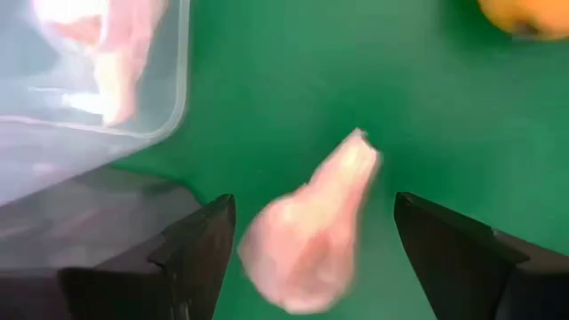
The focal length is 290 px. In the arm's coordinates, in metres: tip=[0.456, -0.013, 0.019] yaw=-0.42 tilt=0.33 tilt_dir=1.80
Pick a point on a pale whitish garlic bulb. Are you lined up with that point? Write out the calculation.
Pale whitish garlic bulb: pixel (307, 231)
Going straight down, the gripper lands at: (311, 209)
Gap right in the image: about 0.000 m
Gap up in the image: about -0.003 m
Image right, in the arm's axes = (cos(yaw), sin(yaw)) = (cos(-0.42), sin(-0.42)) = (0.913, -0.408)
Image up, in the arm's axes = (-sin(yaw), cos(yaw)) = (0.408, 0.913)
Move = gap right * image right + gap up * image up = 0.000 * (0.913, -0.408) + (-0.003) * (0.408, 0.913) = (-0.001, -0.003) m
Goal = tip + move = (0.456, -0.013) + (-0.001, -0.003) = (0.455, -0.016) m
Length of the move = sqrt((-0.001)^2 + (-0.003)^2) = 0.003 m
Lined up (within 0.02 m)? 0.003 < 0.02, so yes
